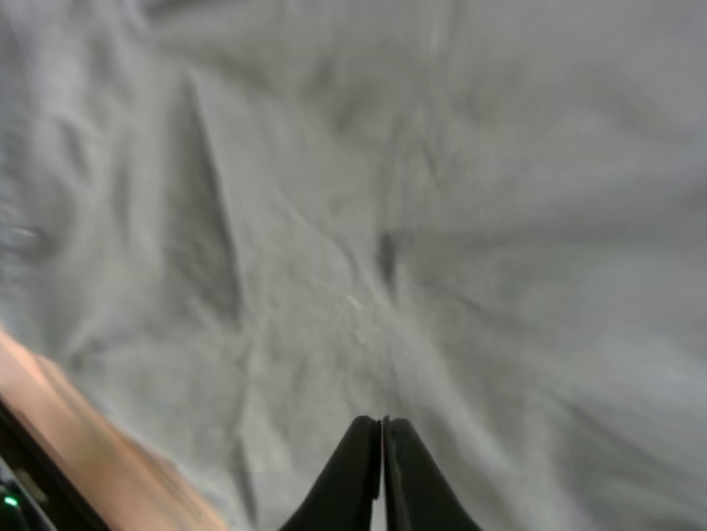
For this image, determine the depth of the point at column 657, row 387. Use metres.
0.114
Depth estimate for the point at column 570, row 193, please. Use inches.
4.6
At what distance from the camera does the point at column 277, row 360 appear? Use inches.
8.0
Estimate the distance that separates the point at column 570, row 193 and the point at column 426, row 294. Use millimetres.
53
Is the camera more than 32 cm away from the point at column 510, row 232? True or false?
false
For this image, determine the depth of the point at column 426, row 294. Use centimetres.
15.0
